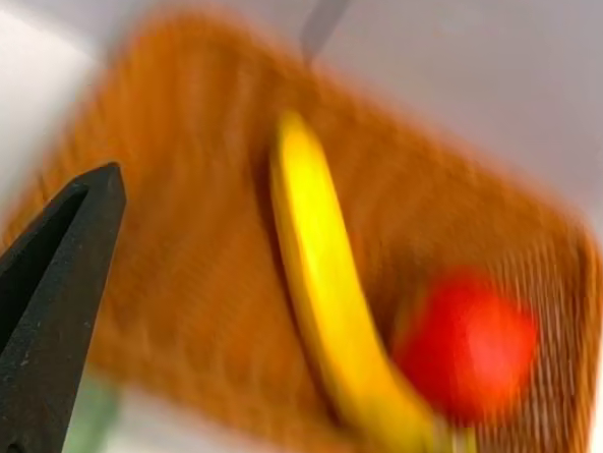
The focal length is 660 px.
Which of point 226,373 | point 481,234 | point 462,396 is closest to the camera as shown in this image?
point 462,396

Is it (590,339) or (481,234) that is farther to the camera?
(481,234)

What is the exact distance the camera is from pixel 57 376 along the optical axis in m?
0.090

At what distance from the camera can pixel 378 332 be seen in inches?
14.49

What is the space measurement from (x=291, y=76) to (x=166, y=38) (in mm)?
69

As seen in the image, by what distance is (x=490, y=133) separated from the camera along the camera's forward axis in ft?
1.206

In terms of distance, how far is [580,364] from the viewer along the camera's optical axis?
0.340 meters

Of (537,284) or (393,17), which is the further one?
(537,284)

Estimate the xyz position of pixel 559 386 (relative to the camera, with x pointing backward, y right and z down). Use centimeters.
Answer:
(-34.3, 13.5, 8.3)

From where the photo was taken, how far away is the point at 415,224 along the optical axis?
40.9 centimetres

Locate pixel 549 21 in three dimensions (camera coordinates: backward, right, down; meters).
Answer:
(-0.297, 0.113, -0.093)

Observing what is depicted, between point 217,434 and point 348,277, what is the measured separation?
107 mm

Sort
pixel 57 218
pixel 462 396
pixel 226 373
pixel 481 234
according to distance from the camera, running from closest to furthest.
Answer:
pixel 57 218
pixel 462 396
pixel 226 373
pixel 481 234

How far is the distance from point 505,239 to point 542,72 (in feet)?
0.358

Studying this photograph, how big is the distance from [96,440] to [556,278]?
263mm

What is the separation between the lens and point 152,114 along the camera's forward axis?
1.166ft

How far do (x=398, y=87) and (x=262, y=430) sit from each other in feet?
0.642

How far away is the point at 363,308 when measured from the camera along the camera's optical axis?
35.6 cm

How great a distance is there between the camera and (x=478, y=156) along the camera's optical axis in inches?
15.03

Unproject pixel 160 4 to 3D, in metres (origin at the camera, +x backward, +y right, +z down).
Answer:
(-0.366, -0.079, -0.124)

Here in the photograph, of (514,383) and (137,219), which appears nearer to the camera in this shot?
(514,383)

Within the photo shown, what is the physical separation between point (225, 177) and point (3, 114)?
131mm

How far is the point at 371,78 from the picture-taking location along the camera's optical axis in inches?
14.22
